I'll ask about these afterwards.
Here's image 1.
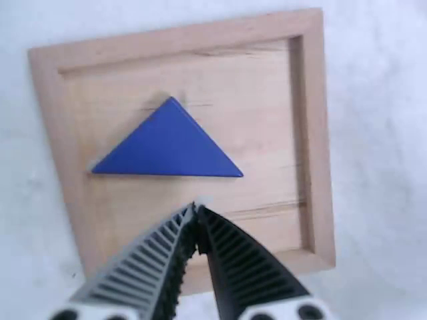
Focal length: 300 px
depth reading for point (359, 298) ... 0.171 meters
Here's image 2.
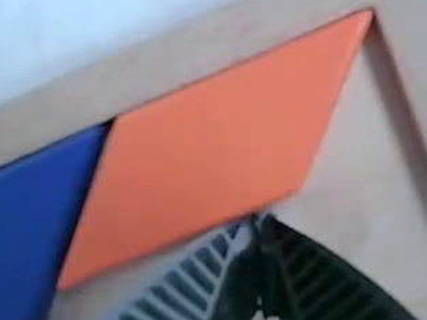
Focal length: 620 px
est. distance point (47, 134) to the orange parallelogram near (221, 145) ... 0.035 meters
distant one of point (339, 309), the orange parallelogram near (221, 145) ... the orange parallelogram near (221, 145)
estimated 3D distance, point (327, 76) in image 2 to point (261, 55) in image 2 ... 0.014 meters
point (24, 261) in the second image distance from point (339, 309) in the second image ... 0.069 meters
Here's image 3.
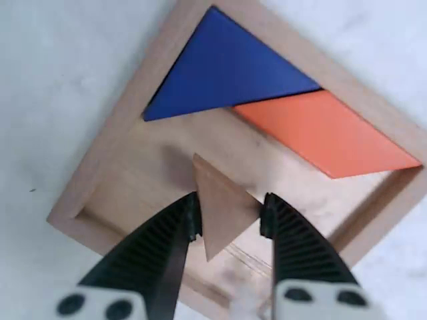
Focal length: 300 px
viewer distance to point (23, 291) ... 0.141 meters
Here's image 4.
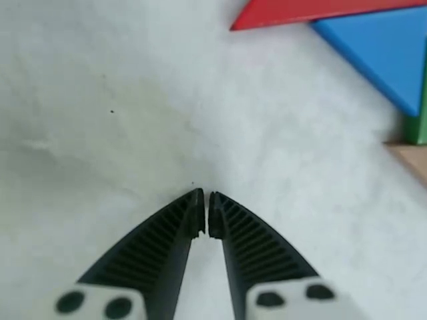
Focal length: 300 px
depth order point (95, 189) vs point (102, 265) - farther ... point (95, 189)
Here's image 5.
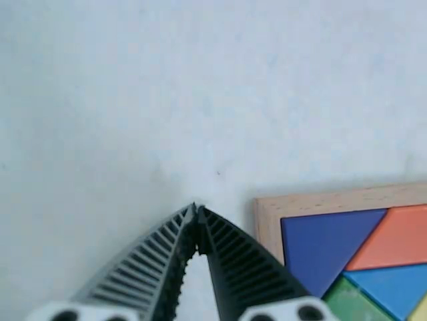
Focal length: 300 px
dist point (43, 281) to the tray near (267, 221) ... 0.109 meters
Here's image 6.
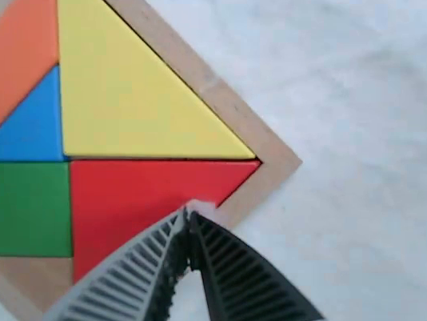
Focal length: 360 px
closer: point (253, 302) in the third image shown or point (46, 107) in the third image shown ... point (46, 107) in the third image shown
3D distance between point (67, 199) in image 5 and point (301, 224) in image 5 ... 0.110 meters
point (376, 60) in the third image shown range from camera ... 0.097 meters
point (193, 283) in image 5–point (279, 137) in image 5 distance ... 0.081 meters
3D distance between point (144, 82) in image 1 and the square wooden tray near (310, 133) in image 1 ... 0.083 meters
